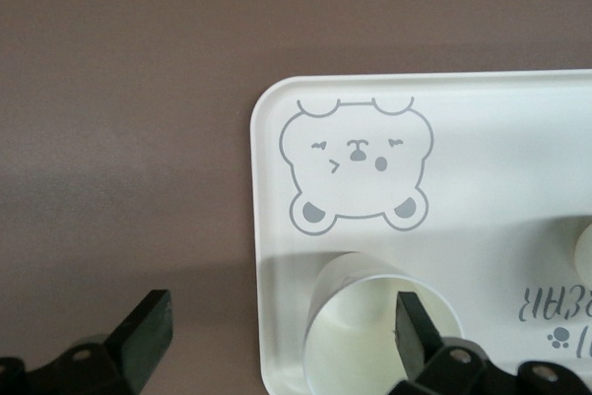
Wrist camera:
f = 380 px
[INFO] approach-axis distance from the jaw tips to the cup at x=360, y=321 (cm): 9
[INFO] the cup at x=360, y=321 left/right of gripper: right
